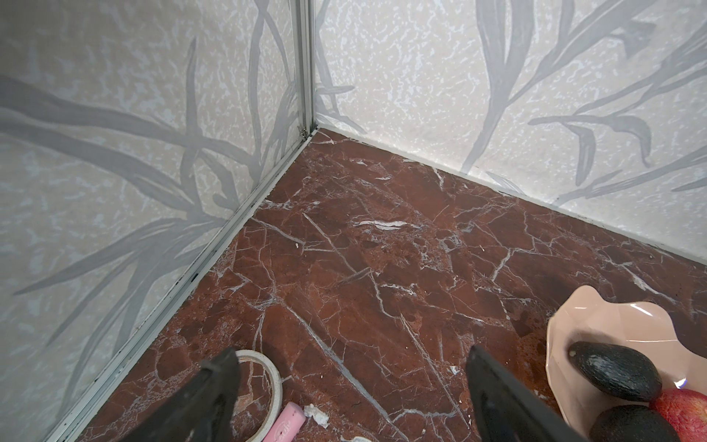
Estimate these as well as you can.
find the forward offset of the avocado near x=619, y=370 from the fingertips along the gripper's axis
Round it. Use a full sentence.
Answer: In the pointing direction, the distance still to close between the jaws and the avocado near x=619, y=370 is 5 in.
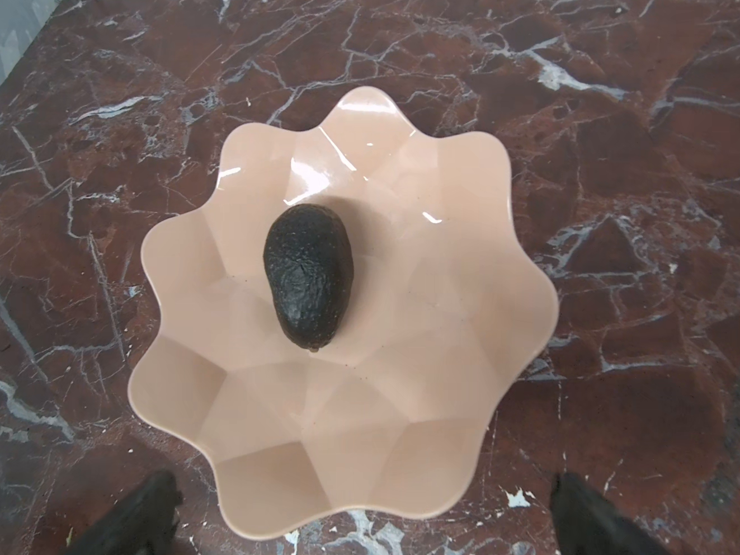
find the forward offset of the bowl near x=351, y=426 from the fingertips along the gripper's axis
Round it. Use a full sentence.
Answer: In the pointing direction, the distance still to close between the jaws and the bowl near x=351, y=426 is 4 in.
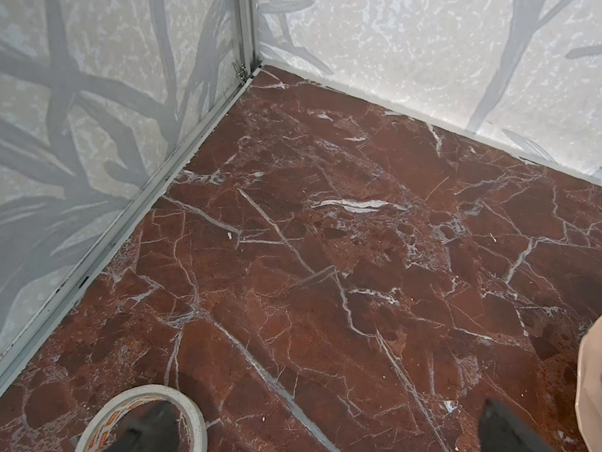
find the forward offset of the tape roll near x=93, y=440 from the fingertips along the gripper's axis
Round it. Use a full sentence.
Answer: In the pointing direction, the distance still to close between the jaws and the tape roll near x=93, y=440 is 4 in.
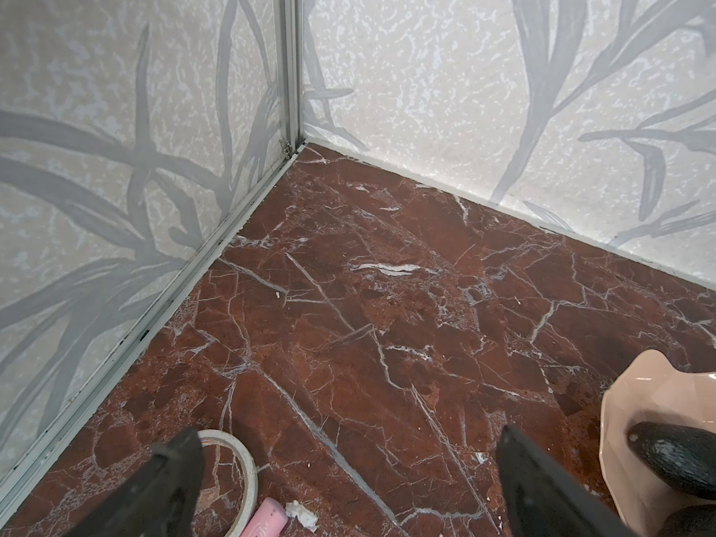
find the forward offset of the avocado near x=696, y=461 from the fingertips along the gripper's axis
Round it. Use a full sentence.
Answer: In the pointing direction, the distance still to close between the jaws and the avocado near x=696, y=461 is 5 in.
